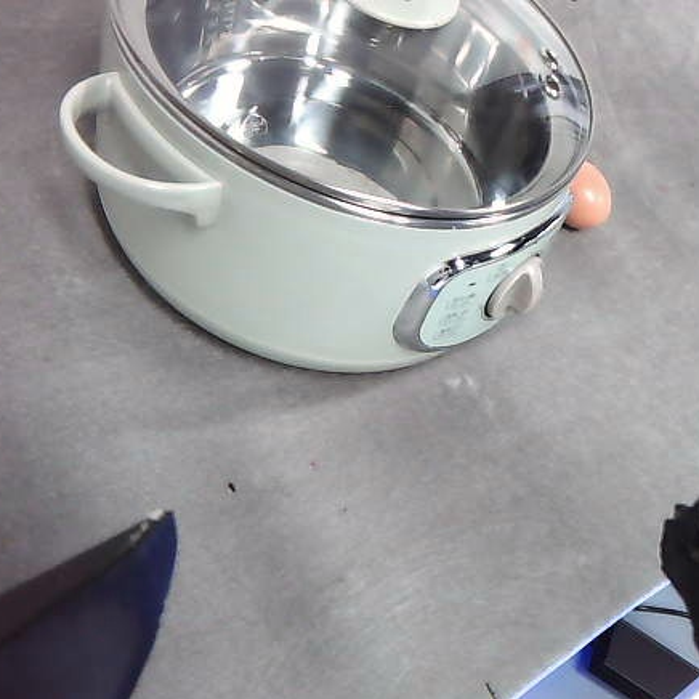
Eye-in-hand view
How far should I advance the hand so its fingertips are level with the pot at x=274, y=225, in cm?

19 cm in the pointing direction.

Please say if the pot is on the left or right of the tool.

The answer is left.

